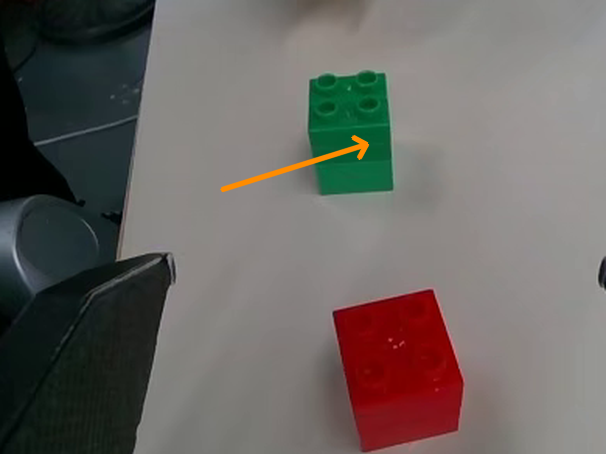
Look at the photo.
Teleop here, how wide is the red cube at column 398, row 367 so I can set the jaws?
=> approx. 2.8 centimetres
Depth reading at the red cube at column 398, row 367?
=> approx. 15.4 centimetres
